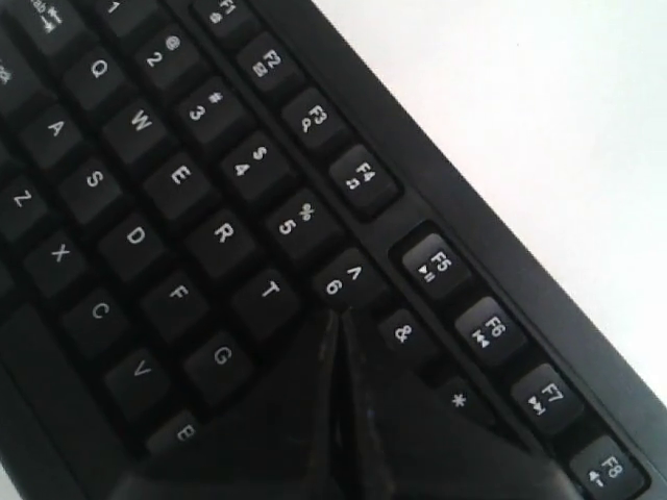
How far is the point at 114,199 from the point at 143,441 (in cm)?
6.2

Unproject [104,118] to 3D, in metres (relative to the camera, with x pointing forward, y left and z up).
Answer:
(0.138, 0.061, 0.029)

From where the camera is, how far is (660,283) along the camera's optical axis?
0.15m

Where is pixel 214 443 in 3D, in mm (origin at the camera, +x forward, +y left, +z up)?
(62, 14, -26)

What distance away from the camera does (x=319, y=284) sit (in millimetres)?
126

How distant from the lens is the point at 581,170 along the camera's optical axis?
0.15m

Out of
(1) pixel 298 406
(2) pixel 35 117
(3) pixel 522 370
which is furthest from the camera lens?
(2) pixel 35 117

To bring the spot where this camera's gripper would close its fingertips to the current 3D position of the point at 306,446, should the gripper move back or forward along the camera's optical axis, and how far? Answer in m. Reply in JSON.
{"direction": "back", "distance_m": 0.059}

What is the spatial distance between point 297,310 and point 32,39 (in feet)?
0.34

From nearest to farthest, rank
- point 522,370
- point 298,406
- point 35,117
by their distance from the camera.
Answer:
1. point 298,406
2. point 522,370
3. point 35,117

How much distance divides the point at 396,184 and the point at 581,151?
0.06 metres

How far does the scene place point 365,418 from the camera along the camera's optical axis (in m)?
0.07

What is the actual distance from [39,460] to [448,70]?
6.19 inches

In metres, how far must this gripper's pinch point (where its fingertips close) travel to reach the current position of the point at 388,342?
0.01

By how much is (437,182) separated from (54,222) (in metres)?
0.10

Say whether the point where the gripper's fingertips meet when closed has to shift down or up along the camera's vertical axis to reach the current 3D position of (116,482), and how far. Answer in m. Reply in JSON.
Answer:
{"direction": "down", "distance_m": 0.030}

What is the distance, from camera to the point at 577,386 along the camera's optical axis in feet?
0.38

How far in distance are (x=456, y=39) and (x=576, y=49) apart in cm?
3.5

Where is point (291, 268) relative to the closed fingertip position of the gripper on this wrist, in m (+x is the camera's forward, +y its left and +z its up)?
(0.008, 0.012, 0.024)

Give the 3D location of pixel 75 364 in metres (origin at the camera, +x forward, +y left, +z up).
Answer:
(0.134, 0.066, -0.035)

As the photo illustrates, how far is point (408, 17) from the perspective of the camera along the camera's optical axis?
0.515 feet

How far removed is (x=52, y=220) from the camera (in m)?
0.14

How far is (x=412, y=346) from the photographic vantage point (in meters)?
0.12

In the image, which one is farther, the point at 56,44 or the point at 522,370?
the point at 56,44

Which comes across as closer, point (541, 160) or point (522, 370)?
point (522, 370)

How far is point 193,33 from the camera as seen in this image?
13.7 centimetres
